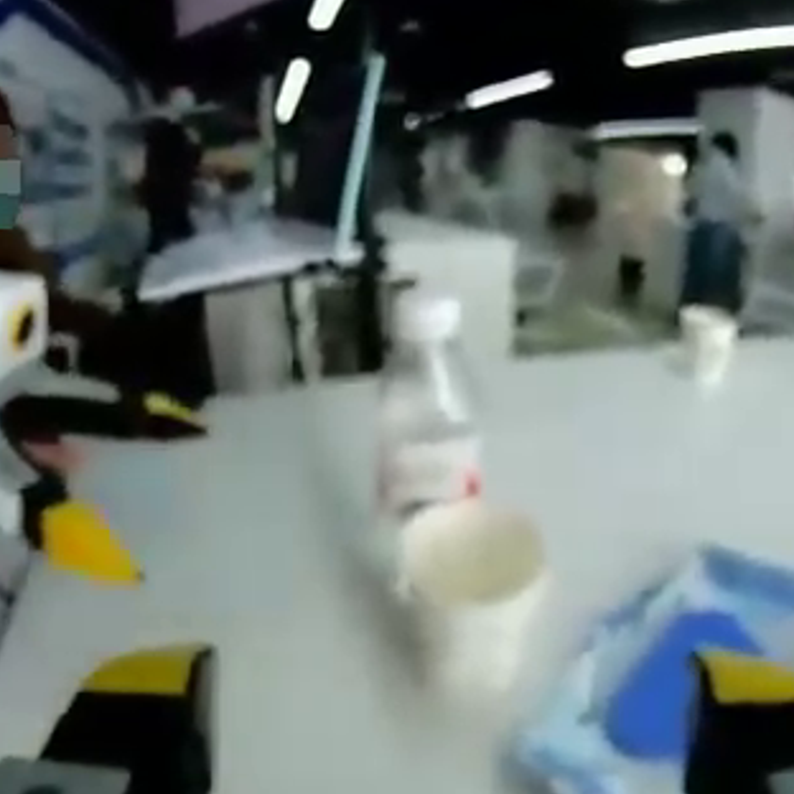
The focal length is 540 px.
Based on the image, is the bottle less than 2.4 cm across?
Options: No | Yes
No

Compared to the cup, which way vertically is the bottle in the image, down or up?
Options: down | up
up

